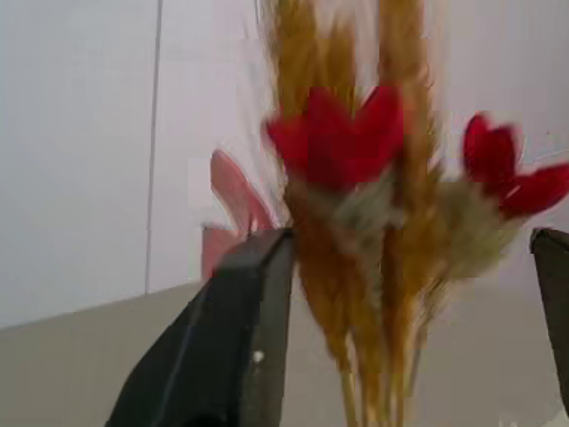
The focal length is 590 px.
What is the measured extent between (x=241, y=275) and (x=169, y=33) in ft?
1.81

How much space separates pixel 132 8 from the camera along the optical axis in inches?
22.04

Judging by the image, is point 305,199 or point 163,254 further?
point 163,254

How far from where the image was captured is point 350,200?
10.7cm

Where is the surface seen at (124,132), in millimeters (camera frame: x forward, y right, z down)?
(594, -154, -79)

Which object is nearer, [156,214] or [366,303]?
[366,303]

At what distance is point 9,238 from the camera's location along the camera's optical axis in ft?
1.81

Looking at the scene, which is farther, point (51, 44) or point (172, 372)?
point (51, 44)

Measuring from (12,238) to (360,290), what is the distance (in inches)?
20.10

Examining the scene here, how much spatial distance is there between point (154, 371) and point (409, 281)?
0.06 m

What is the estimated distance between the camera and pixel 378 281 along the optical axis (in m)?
0.11

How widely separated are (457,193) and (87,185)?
525 millimetres

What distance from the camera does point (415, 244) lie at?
111 millimetres

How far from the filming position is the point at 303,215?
0.11 metres

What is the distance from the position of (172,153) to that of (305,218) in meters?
0.54

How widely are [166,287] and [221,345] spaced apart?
635mm

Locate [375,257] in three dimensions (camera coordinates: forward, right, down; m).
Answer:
(0.111, 0.018, 0.009)

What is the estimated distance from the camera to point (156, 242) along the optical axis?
2.161 ft

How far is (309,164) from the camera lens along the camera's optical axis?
107mm

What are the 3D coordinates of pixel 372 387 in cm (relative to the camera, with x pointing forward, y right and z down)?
(11.7, 1.8, 3.5)

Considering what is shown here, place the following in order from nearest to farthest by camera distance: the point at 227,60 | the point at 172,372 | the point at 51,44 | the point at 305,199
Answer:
the point at 172,372, the point at 305,199, the point at 51,44, the point at 227,60

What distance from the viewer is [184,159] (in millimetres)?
647

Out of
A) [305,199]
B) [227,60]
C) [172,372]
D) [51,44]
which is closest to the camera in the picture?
[172,372]
